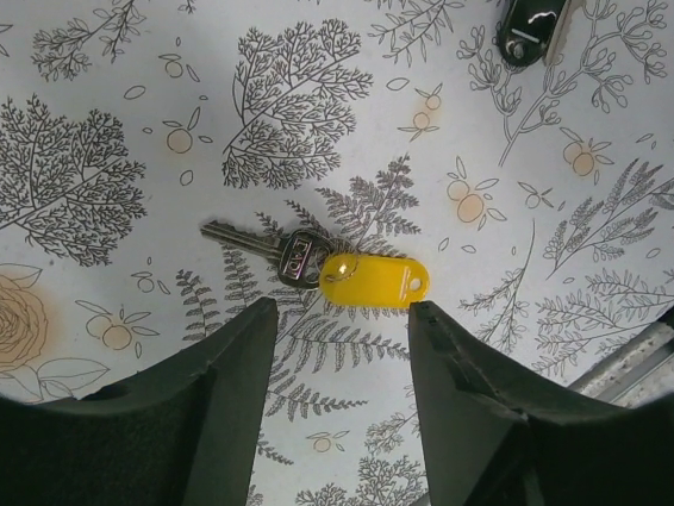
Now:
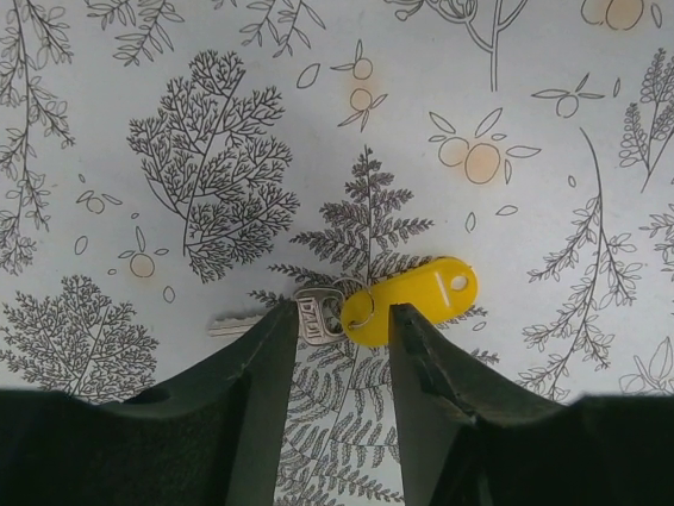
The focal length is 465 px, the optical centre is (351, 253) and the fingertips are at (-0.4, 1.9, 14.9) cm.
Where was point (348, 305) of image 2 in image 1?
[332, 261]
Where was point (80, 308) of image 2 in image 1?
[90, 145]
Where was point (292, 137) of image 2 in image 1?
[362, 116]
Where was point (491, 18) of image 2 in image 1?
[519, 122]
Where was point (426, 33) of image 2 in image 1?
[481, 106]
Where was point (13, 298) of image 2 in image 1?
[25, 98]
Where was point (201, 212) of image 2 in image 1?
[261, 128]
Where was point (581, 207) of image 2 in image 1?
[511, 271]
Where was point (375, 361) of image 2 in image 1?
[322, 319]
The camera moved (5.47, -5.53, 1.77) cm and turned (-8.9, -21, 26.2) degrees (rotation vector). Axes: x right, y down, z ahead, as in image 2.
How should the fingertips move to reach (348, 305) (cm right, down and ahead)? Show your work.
In image 1: (332, 261)
Lens distortion: small
With the camera's turn undone = (332, 261) rotated by (8.9, 21, -26.2) degrees = (491, 156)
Disparity in y = 156 - 305 = -149 px
Pixels from centre = 156 - 253 = -97 px
Depth = (focal length · move down - pixels from centre · move ahead) / disparity = (465 · (-5.53) - (-97) · 1.77) / (-149) = (-2571.45 - (-171.69)) / (-149) = -2399.76 / (-149) = 16.1 cm
Right of the camera = (x - centre x) · depth / focal length = (348 - 351) · 16.1 / 465 = -0.1 cm
Down from the camera = (y - centre y) · depth / focal length = (305 - 253) · 16.1 / 465 = 1.8 cm
From the fingertips = (right, down, depth) - fingertips = (-0.1, 1.8, 16.1) - (-0.4, 1.9, 14.9) = (0.3, -0.1, 1.2) cm
Between the fingers? maybe
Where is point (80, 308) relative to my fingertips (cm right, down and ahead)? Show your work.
In image 1: (90, 145)
Lens distortion: small
With the camera's turn undone = (90, 145) rotated by (8.9, 21, -26.2) degrees = (241, 167)
Disparity in x = 241 - 80 = 161 px
Pixels from centre = 241 - 351 = -110 px
Depth = (focal length · move right - pixels from centre · move ahead) / disparity = (465 · 5.47 - (-110) · 1.77) / 161 = (2543.55 - (-194.7)) / 161 = 2738.25 / 161 = 17.0 cm
Right of the camera = (x - centre x) · depth / focal length = (80 - 351) · 17.0 / 465 = -9.9 cm
Down from the camera = (y - centre y) · depth / focal length = (308 - 253) · 17.0 / 465 = 2.0 cm
From the fingertips = (right, down, depth) - fingertips = (-9.9, 2.0, 17.0) - (-0.4, 1.9, 14.9) = (-9.5, 0.1, 2.1) cm
Between the fingers? no
